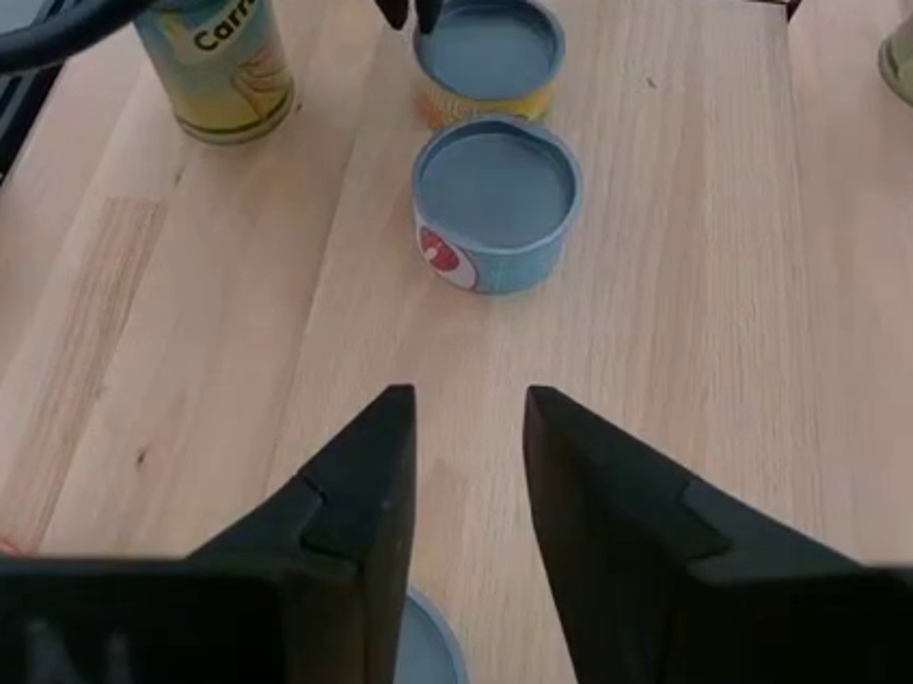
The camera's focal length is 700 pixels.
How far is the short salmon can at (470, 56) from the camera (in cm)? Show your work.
Physical size ≈ 6.2 cm
Endpoints: (418, 60), (564, 50)
Size in the image = √((564 − 418)² + (60 − 50)²) = 146 px
Depth = focal length × physical size ÷ size in the image = 700 × 6.2 ÷ 146 = 29.7 cm
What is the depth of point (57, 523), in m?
0.291
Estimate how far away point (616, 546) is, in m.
0.072
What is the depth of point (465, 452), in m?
0.256
